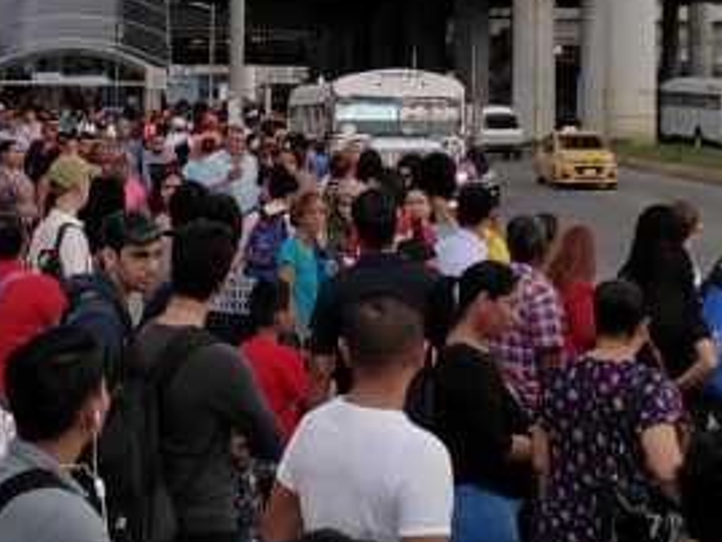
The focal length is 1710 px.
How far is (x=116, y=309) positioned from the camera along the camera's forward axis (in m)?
6.49

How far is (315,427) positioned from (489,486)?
1.22 meters

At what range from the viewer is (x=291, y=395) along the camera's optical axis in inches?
232

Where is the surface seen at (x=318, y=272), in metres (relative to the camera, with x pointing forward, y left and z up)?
(9.48, 0.24, -0.01)

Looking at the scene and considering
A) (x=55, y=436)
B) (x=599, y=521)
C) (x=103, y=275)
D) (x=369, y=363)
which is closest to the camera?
(x=55, y=436)

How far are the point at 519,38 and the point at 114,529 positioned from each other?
7038 centimetres

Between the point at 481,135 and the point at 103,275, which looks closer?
the point at 103,275

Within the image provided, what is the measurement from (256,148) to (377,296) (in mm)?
18880

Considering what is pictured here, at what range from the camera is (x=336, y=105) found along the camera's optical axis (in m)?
39.3

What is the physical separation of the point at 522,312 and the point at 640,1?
5875cm

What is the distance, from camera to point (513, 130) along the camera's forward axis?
2346 inches

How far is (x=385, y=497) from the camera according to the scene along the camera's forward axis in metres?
4.35

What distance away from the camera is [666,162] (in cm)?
5160

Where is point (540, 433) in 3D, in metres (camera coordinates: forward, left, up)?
(5.53, -0.58, -0.52)

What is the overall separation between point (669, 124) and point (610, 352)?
225 ft

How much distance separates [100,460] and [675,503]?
68.4 inches

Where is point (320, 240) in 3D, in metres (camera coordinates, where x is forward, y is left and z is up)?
(9.86, 0.23, 0.18)

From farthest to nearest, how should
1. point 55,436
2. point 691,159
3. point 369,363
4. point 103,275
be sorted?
point 691,159 > point 103,275 > point 369,363 > point 55,436

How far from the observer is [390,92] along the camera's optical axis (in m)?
39.1

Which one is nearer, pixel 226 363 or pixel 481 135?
pixel 226 363

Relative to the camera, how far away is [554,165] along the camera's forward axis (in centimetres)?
4315

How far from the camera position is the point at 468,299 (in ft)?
19.4

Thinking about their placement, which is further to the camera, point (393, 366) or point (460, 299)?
point (460, 299)
